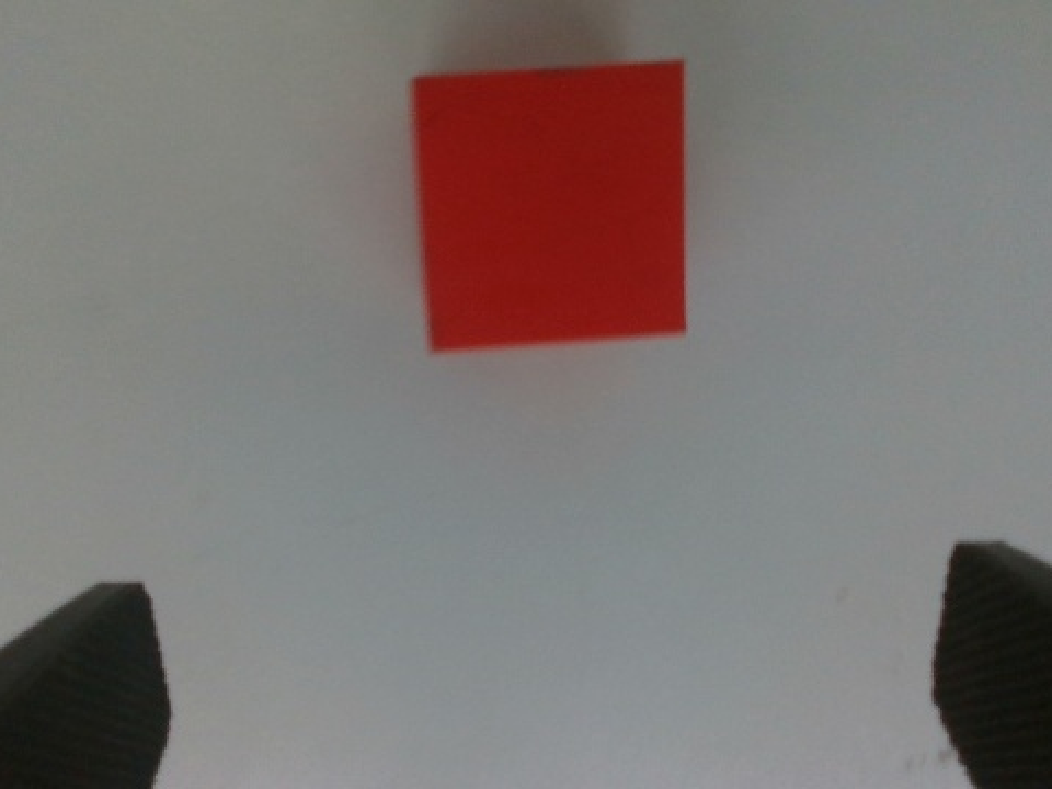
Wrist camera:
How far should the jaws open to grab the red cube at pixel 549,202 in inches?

1.9 in

